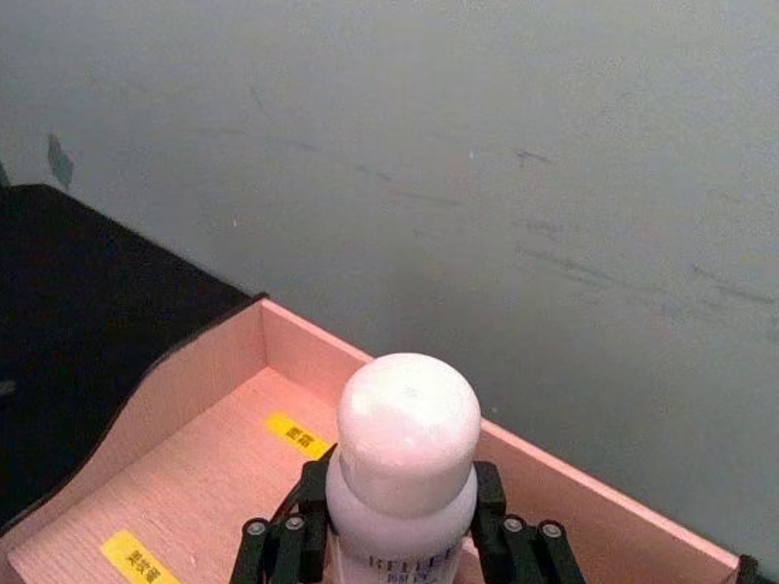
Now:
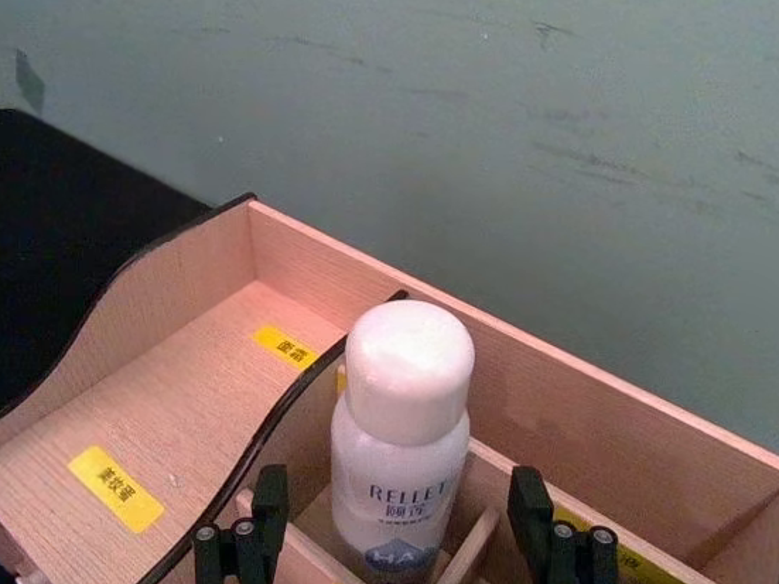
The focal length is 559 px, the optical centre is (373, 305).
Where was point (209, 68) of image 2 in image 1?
[227, 163]
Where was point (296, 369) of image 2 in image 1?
[303, 455]
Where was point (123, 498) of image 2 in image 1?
[150, 579]
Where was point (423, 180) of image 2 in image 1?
[419, 271]
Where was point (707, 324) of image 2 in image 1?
[677, 411]
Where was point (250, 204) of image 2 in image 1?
[263, 303]
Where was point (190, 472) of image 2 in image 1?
[209, 555]
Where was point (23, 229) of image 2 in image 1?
[51, 305]
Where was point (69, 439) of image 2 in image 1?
[101, 522]
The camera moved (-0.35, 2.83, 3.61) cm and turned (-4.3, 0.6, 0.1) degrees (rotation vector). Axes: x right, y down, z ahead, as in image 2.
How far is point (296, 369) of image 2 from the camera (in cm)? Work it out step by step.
Match in image 1: (303, 455)
Lens distortion: small
With the camera's turn undone = (303, 455) rotated by (4.3, -0.6, -0.1) degrees = (299, 411)
Parallax in y = 411 - 369 = 42 px
Pixels from centre = 411 - 305 = 106 px
Depth = (focal length · move down - pixels from centre · move ahead) / parallax = (559 · 2.83 - 106 · 3.61) / 42 = (1581.97 - 382.66) / 42 = 1199.31 / 42 = 28.6 cm
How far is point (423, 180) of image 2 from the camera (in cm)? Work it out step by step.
Match in image 1: (419, 271)
Lens distortion: small
With the camera's turn undone = (419, 271) rotated by (4.3, -0.6, -0.1) degrees = (413, 229)
Parallax in y = 229 - 180 = 49 px
Pixels from centre = 229 - 305 = -76 px
Depth = (focal length · move down - pixels from centre · move ahead) / parallax = (559 · 2.83 - (-76) · 3.61) / 49 = (1581.97 - (-274.36)) / 49 = 1856.33 / 49 = 37.9 cm
